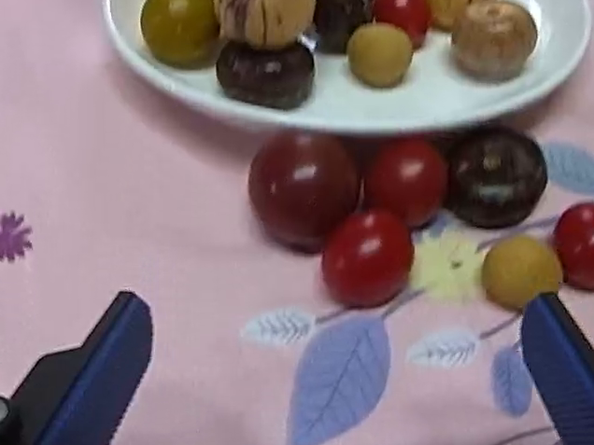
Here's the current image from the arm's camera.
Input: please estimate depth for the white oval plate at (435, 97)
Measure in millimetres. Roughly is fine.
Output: 258 mm
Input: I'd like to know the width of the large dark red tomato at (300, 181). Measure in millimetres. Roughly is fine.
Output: 37 mm
